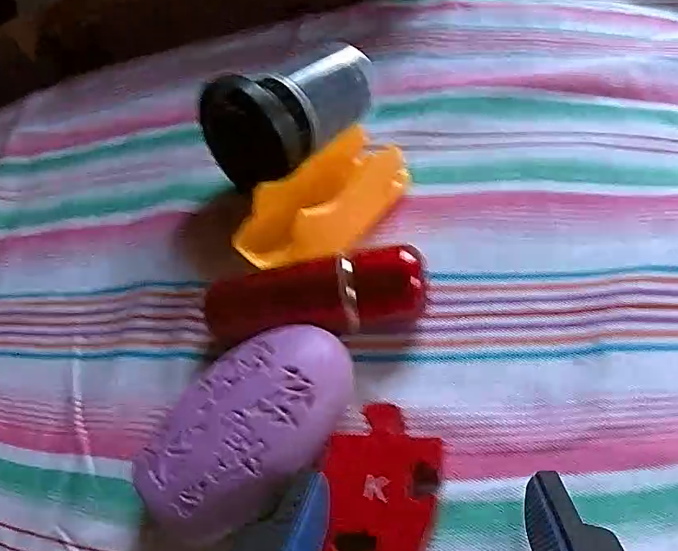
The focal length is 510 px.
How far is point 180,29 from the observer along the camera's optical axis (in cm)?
32.4

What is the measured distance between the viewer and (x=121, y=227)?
223 mm

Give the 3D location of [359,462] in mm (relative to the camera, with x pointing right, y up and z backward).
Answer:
(5, -48, -123)

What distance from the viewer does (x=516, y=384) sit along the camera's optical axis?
14.3 centimetres

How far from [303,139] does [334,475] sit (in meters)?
0.118

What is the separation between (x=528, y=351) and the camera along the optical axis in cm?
14.8

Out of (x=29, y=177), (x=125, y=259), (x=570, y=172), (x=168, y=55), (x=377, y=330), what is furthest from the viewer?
(x=168, y=55)

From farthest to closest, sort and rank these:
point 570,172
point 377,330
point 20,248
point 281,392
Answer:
1. point 20,248
2. point 570,172
3. point 377,330
4. point 281,392

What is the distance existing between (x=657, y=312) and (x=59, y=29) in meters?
0.470

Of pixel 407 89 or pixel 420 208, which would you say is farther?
pixel 407 89

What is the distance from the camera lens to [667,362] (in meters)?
0.134

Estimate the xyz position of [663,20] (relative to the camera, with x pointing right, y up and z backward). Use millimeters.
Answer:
(204, 182, -257)

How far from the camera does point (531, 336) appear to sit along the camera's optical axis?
0.151 metres

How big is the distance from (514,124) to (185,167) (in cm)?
15.5

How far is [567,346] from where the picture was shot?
5.76 inches

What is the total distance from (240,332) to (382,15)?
0.236 meters

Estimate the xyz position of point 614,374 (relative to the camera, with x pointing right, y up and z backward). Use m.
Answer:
(0.084, -0.029, -0.137)

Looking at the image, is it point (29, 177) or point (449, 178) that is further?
point (29, 177)

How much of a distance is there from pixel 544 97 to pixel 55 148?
29.1 cm

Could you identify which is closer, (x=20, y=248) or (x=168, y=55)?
(x=20, y=248)

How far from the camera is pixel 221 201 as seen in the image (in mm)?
216

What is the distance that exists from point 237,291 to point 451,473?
0.281 feet

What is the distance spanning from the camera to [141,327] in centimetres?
18.5
